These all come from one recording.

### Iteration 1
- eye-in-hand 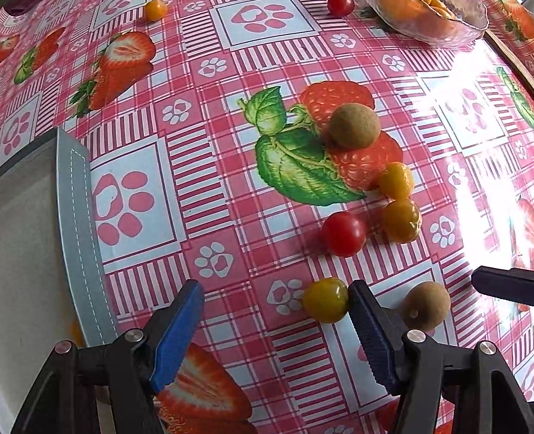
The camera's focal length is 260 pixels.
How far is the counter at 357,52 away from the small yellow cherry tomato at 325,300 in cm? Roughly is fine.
17 cm.

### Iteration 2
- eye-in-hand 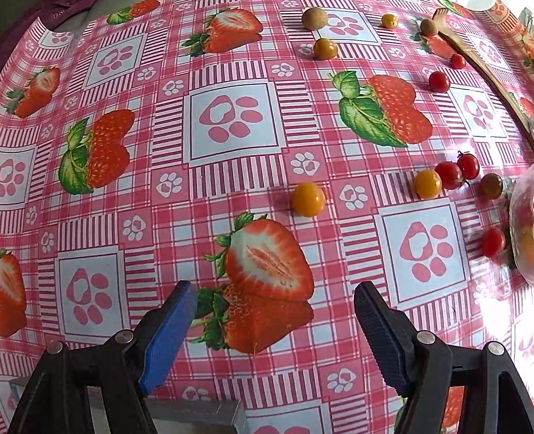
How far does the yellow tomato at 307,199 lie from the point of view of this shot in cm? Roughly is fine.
16 cm.
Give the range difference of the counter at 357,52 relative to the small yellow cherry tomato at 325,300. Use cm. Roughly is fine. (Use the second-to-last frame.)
5 cm.

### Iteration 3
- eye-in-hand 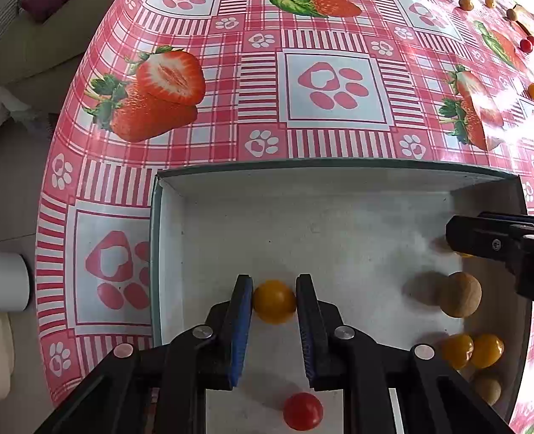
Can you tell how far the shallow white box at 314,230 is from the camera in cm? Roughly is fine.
14 cm.
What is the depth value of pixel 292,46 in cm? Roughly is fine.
17 cm.
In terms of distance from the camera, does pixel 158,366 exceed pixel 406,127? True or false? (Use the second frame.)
False.
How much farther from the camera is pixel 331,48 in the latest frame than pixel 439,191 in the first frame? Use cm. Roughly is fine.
3 cm.
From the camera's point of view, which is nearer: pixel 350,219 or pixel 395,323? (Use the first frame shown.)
Pixel 395,323.
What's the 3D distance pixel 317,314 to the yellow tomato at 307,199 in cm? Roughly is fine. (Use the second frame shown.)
7 cm.
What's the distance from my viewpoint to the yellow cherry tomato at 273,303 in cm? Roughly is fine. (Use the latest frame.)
12 cm.
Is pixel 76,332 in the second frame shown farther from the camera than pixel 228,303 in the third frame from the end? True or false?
True.
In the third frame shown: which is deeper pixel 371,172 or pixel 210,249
Pixel 210,249.
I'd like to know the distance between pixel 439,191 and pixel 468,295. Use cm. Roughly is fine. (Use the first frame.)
7 cm.
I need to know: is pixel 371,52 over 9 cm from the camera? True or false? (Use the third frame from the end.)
True.
